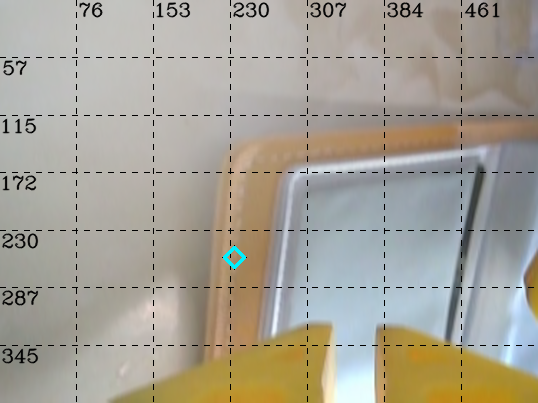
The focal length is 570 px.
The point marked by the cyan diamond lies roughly 0.027 m from the fingertips.
